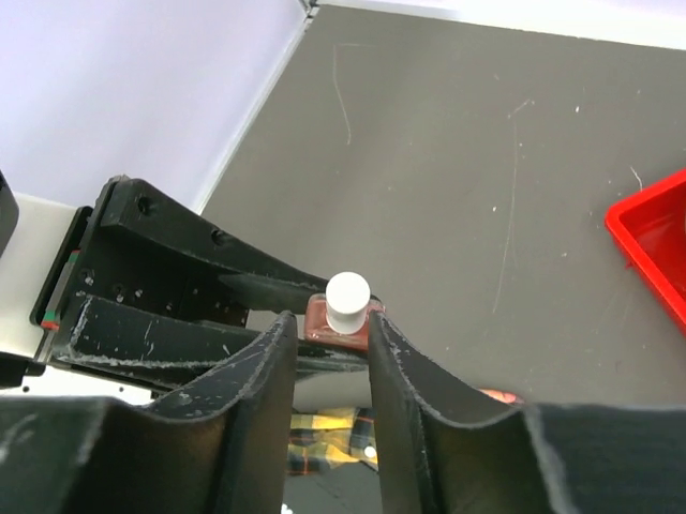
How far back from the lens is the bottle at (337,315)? 15 cm
